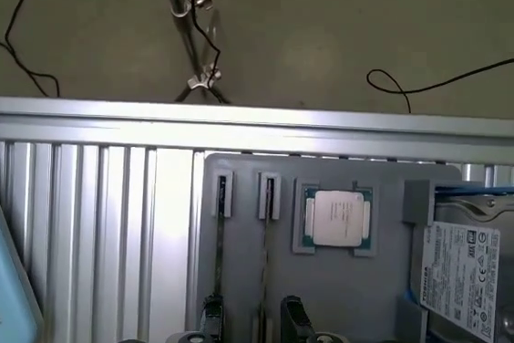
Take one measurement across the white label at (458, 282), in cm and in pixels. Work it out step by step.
True span: about 6.1 cm
Edges: (456, 324), (462, 225)
Span in pixels = sqrt((462 - 456)^2 + (324 - 225)^2) = 99 px
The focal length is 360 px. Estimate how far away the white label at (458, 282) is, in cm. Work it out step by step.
Depth = focal length * true span / span in pixels = 360 * 6.1 / 99 = 22.2 cm
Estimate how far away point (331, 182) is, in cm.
28.2
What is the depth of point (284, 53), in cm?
113.7
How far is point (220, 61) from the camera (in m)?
1.135
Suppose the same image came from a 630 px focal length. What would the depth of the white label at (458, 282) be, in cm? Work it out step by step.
Depth = focal length * true span / span in pixels = 630 * 6.1 / 99 = 38.8 cm
